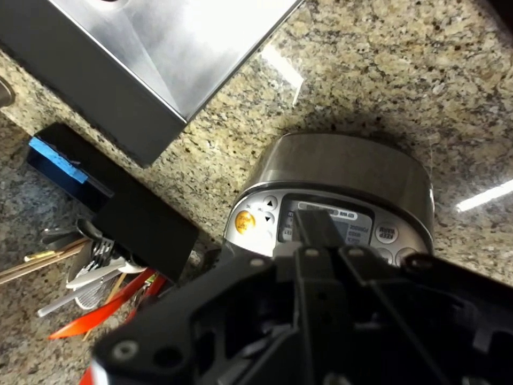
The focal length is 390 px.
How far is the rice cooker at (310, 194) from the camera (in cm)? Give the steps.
Physical span ≈ 20.1 cm
Opposite edges: (242, 190), (433, 203)
Span in the image = √((433 − 242)² + (203 − 190)²) = 191 px
Depth = focal length × physical span ÷ span in the image = 390 × 20.1 ÷ 191 = 41.0 cm
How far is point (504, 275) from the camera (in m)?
0.545
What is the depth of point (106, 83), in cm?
66.9
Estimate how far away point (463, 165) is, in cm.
46.4
